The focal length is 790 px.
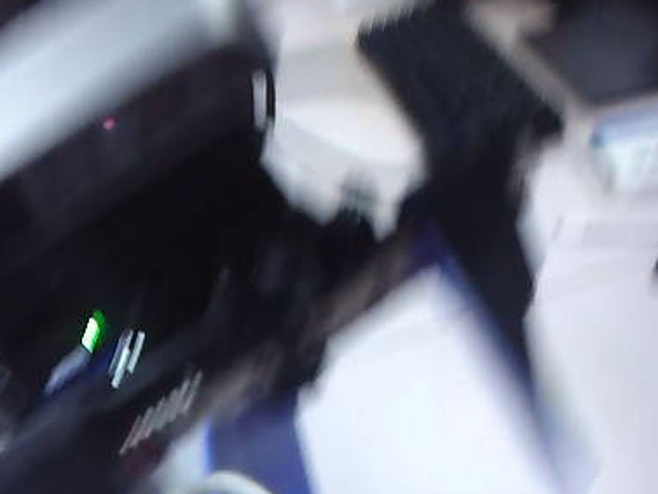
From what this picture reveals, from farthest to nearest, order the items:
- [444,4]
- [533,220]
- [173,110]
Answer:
[444,4] → [533,220] → [173,110]

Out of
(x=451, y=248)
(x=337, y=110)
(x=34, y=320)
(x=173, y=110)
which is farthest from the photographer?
(x=337, y=110)

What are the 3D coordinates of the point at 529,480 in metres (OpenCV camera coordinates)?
(0.126, 0.147, 0.486)

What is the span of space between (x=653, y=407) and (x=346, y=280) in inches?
14.62

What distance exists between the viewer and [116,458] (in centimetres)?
19.7

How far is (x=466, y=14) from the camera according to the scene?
3.257 feet

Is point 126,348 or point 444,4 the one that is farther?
point 444,4

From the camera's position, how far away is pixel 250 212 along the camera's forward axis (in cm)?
21.8

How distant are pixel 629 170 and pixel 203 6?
1.977 feet

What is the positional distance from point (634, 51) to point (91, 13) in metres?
0.833

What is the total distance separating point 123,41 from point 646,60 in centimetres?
81.5

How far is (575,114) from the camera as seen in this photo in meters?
0.819

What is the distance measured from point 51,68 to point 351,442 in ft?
1.422

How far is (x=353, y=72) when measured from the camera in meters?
1.008

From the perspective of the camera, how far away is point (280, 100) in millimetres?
988

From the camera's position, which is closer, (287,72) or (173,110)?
(173,110)

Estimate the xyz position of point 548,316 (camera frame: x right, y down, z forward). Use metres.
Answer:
(0.169, 0.053, 0.596)

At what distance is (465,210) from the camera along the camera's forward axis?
197 mm

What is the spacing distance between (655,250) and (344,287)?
1.589 feet

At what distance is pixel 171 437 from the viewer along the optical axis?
0.690 ft

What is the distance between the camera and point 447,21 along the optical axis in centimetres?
98.6

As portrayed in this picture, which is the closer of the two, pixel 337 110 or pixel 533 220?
pixel 533 220

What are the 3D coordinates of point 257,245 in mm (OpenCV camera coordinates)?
(-19, 0, 217)
